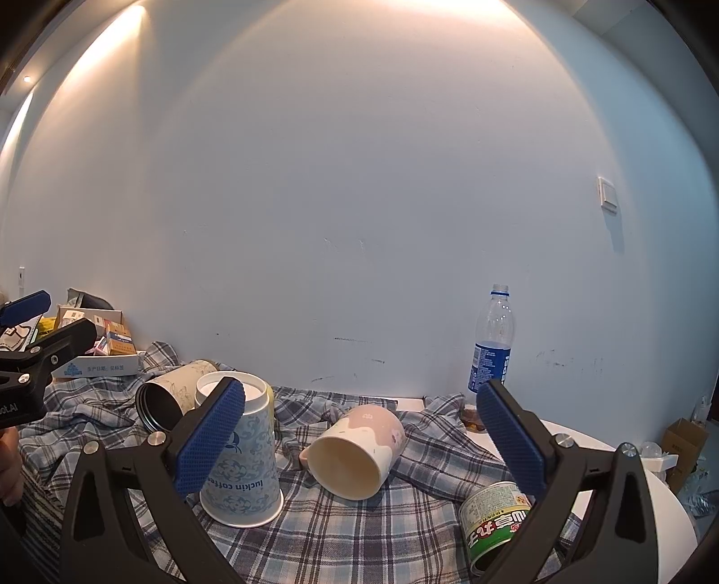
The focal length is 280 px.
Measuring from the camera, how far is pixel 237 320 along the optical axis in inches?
19.71

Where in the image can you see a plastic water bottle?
[492, 346]

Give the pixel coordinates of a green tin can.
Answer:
[494, 521]

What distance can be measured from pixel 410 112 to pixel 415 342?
0.473m

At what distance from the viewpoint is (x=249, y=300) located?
1.635ft

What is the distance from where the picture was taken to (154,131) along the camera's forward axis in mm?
452

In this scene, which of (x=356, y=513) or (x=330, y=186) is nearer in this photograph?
(x=356, y=513)

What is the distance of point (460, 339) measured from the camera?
51.5cm

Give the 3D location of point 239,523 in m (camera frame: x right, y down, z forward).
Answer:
(-0.108, 0.204, 0.172)

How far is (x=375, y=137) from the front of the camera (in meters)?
0.476

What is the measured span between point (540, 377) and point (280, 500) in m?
0.599

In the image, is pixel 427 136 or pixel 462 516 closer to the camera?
pixel 462 516

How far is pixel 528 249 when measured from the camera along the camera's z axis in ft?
1.651

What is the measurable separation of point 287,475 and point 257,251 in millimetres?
387

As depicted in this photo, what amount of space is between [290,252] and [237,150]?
0.830 ft

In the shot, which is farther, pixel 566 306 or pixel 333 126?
pixel 566 306

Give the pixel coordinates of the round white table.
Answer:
(667, 516)

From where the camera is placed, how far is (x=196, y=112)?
45.4 centimetres

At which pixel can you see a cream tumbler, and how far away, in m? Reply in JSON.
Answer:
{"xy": [172, 395], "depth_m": 0.263}

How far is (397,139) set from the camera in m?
0.477

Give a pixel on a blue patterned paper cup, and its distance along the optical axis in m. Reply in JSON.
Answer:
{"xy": [240, 466], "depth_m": 0.167}

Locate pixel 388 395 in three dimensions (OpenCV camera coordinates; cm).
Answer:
(5.9, 18.8, 52.1)
